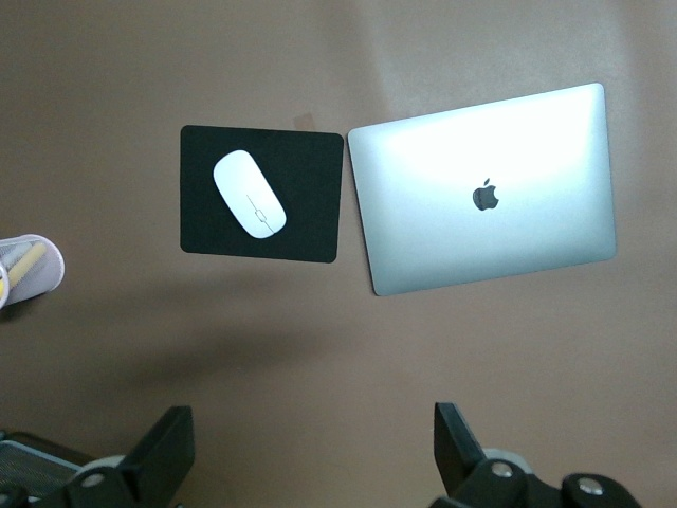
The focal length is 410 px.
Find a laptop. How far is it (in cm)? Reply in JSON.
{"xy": [488, 191], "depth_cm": 49.8}
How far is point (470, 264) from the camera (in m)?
0.515
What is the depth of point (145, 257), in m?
0.543
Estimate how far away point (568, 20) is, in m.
0.467
